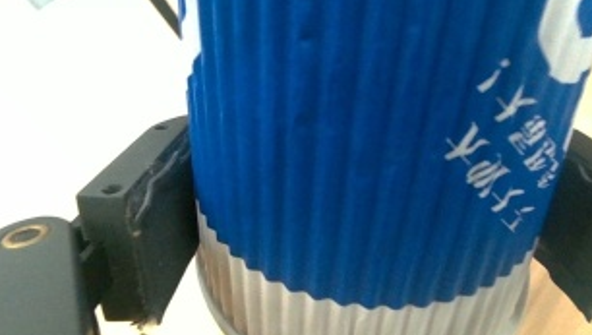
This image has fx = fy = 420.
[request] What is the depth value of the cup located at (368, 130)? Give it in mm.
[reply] Around 57 mm
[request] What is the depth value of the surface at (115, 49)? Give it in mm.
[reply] Around 372 mm
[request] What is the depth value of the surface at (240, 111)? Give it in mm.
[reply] Around 62 mm
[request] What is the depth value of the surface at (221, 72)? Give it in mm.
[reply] Around 62 mm
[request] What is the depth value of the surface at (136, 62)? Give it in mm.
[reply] Around 347 mm
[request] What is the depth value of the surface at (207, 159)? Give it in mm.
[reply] Around 73 mm
